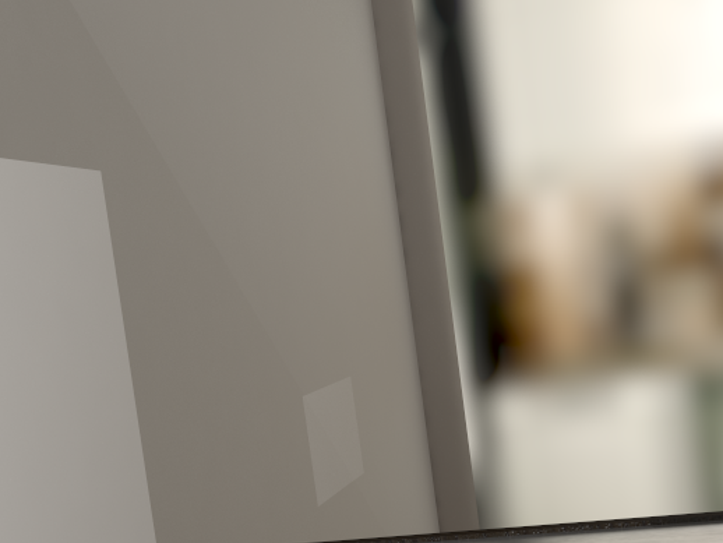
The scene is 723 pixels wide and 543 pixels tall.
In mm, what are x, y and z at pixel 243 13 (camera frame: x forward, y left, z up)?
(3232, 302, 658)

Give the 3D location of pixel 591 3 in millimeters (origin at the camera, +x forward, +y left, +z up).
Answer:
(4364, -794, 923)

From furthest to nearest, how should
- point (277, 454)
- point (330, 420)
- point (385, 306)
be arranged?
point (385, 306) > point (330, 420) > point (277, 454)

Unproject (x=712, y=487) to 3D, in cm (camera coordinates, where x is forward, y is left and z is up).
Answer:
(426, -122, -75)

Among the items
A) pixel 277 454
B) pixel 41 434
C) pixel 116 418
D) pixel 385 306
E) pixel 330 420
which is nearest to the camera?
pixel 41 434

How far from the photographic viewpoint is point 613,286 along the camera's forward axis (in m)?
4.35

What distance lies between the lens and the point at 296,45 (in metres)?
3.64

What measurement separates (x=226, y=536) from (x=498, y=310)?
202 centimetres

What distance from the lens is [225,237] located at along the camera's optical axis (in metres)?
2.89

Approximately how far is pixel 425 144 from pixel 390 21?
463 millimetres

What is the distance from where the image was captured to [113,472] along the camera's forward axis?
221cm

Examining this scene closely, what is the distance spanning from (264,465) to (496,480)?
172cm

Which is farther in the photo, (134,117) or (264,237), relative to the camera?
(264,237)

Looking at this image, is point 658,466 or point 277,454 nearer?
point 277,454

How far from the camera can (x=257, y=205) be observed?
3.13 m

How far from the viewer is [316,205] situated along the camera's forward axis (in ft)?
11.8

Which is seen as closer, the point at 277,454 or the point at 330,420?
the point at 277,454

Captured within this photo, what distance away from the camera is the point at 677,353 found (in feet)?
14.1

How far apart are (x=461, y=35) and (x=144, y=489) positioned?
2.62m

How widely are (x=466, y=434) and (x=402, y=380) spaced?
1.27 feet

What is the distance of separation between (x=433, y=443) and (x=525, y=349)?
49 centimetres

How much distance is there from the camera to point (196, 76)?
9.39ft

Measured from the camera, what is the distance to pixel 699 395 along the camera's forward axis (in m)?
4.27
